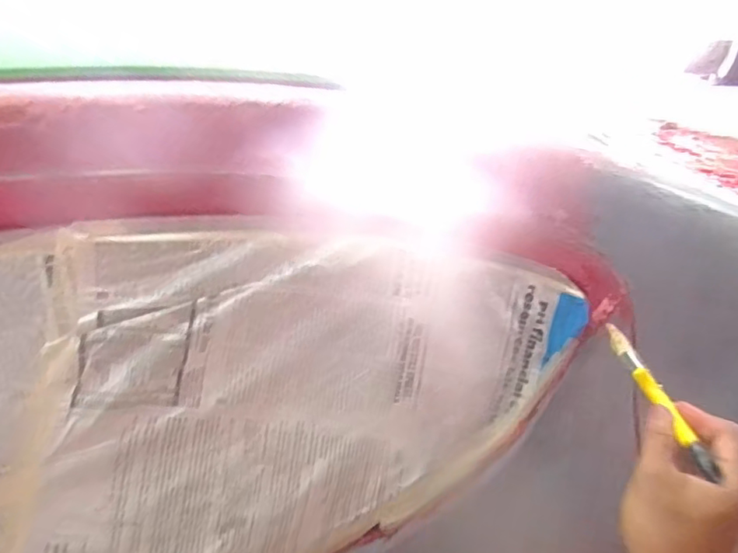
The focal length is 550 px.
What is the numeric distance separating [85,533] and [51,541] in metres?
0.02

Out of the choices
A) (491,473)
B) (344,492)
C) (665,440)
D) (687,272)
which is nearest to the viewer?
(665,440)

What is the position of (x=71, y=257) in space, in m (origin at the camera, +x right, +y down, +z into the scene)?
(-0.201, -0.013, 0.393)

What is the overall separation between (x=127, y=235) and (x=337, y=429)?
0.22 m

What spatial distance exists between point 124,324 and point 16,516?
5.62 inches

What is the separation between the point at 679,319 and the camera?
597 mm

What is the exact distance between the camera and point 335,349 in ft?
1.51

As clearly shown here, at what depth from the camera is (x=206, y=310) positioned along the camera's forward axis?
419 millimetres

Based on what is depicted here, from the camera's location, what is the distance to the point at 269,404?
1.454 ft

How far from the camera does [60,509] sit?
0.40 metres

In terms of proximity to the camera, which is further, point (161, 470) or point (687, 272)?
point (687, 272)

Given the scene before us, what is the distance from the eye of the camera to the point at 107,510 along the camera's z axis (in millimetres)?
407

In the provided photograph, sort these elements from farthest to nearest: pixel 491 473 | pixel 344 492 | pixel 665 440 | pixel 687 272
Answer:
pixel 687 272, pixel 491 473, pixel 344 492, pixel 665 440

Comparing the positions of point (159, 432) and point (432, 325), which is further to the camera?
point (432, 325)

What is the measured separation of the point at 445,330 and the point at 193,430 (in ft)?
0.73

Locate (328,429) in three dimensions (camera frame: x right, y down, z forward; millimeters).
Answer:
(-33, 126, 459)

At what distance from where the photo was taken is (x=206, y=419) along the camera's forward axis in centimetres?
42.6

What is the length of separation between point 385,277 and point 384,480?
0.17 meters

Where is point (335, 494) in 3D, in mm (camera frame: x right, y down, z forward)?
(-27, 181, 463)

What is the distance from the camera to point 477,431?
1.677ft

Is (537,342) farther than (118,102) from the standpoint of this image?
Yes

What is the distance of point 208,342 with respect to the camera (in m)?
0.42

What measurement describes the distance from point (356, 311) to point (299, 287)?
0.175 ft
